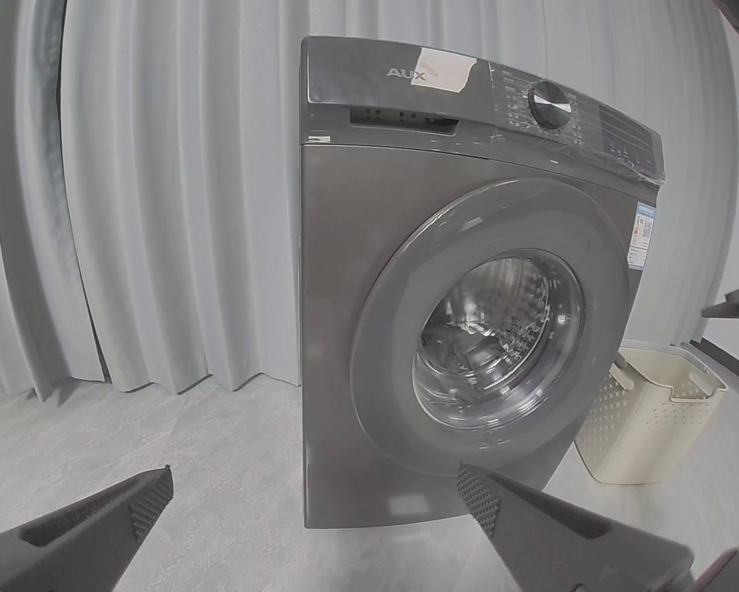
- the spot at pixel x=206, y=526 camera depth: 0.50m.
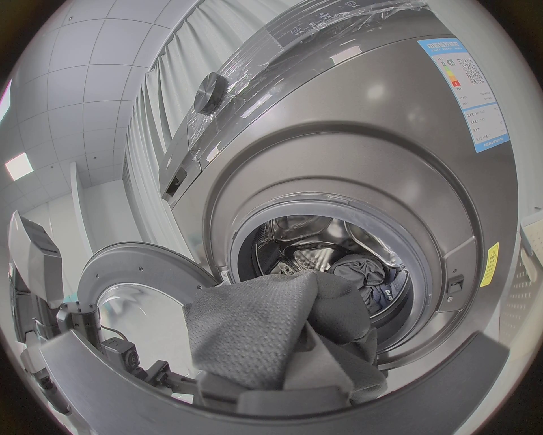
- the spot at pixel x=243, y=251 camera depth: 0.26m.
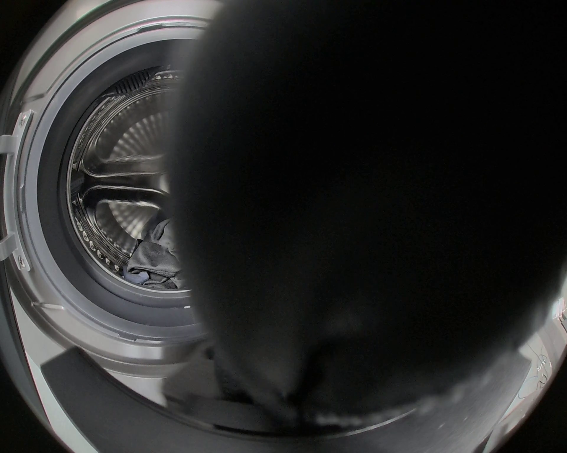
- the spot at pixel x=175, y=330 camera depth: 0.13m.
